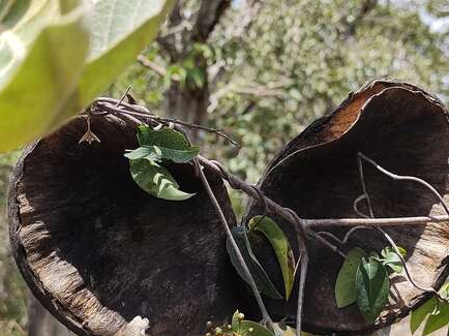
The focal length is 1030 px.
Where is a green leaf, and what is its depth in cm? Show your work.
Location: (277, 248)
Edges: (262, 216), (291, 293)
Span in the image = √((291 - 262)² + (293 - 216)²) = 82 px
Physical span ≈ 3.1 cm
Distance = focal length · physical span / span in the image = 1030 · 3.1 / 82 = 38.9 cm
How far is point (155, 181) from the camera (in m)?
0.35
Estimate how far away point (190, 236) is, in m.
0.38
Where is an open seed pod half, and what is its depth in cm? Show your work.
Location: (118, 242)
Edges: (23, 153), (223, 323)
Span in the image = √((223 - 23)² + (323 - 153)²) = 262 px
Physical span ≈ 9.3 cm
Distance = focal length · physical span / span in the image = 1030 · 9.3 / 262 = 36.6 cm
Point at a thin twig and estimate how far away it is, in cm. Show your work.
Location: (236, 248)
Edges: (197, 161), (271, 329)
Span in the image = √((271 - 197)² + (329 - 161)²) = 184 px
Physical span ≈ 6.6 cm
Distance = focal length · physical span / span in the image = 1030 · 6.6 / 184 = 36.9 cm
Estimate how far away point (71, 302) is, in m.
0.34
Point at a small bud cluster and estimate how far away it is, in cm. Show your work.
Location: (226, 332)
Edges: (205, 334), (252, 330)
Span in the image = √((252 - 205)² + (334 - 330)²) = 47 px
Physical span ≈ 1.7 cm
Distance = focal length · physical span / span in the image = 1030 · 1.7 / 47 = 37.3 cm
